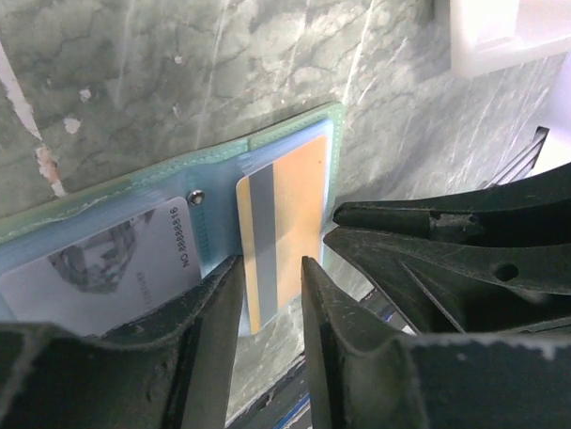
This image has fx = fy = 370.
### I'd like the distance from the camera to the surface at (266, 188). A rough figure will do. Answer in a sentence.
Relative to the camera, the surface at (266, 188) sits at a depth of 15 centimeters.

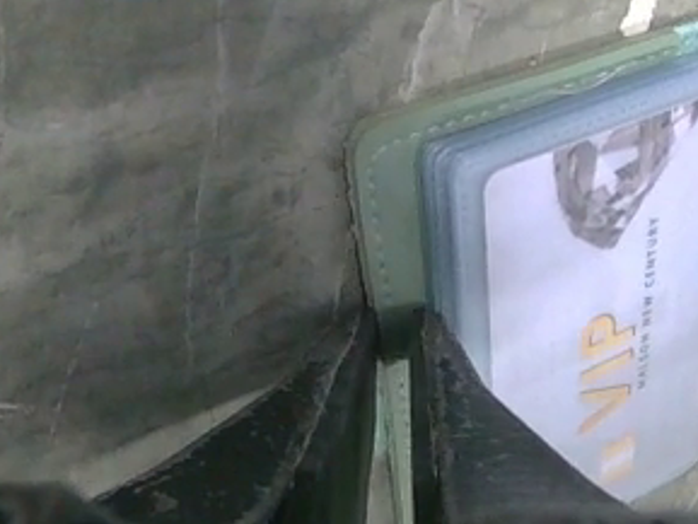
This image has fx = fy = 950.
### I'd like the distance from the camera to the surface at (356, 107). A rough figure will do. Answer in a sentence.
Relative to the camera, the surface at (356, 107) sits at a depth of 13 centimeters.

